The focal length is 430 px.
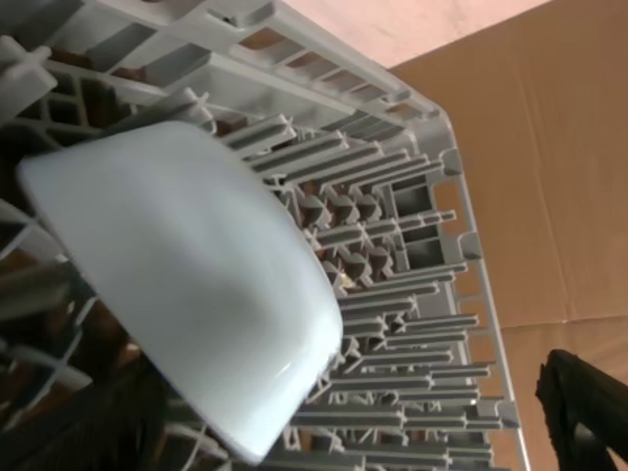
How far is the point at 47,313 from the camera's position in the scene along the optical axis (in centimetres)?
17.5

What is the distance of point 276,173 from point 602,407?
0.861ft

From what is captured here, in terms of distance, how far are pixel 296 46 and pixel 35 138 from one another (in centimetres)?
13.0

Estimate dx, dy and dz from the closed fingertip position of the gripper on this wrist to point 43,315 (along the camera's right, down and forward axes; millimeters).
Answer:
(-112, -3, 79)

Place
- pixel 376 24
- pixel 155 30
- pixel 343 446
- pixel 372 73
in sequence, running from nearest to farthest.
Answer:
pixel 155 30, pixel 372 73, pixel 343 446, pixel 376 24

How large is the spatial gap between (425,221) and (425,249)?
0.135 feet

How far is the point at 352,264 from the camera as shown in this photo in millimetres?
373

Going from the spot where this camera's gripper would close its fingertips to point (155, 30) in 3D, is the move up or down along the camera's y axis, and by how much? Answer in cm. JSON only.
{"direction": "up", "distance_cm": 12.4}

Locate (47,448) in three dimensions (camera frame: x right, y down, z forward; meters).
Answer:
(-0.040, 0.032, 0.066)

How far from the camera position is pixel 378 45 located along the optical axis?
21.05 inches

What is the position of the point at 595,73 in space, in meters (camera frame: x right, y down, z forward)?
(0.344, -0.198, 0.490)

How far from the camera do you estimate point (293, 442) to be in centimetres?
27.5

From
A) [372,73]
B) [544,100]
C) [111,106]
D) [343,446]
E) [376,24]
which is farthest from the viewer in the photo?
[544,100]

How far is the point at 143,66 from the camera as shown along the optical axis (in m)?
0.21

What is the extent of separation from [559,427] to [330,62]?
0.23 meters

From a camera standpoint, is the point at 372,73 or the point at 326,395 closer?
the point at 372,73

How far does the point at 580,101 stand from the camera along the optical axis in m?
0.50

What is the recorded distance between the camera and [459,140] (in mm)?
585

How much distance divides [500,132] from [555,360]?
541 millimetres

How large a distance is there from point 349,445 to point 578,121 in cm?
46.9

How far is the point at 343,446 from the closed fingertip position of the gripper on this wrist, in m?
0.25

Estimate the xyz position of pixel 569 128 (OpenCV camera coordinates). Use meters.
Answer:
(0.324, -0.135, 0.512)

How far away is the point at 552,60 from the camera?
1.683 ft

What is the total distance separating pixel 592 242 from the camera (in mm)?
515

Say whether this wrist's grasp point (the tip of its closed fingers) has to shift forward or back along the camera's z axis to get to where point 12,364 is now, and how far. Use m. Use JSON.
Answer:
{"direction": "forward", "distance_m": 0.070}

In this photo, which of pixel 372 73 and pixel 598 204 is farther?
pixel 598 204
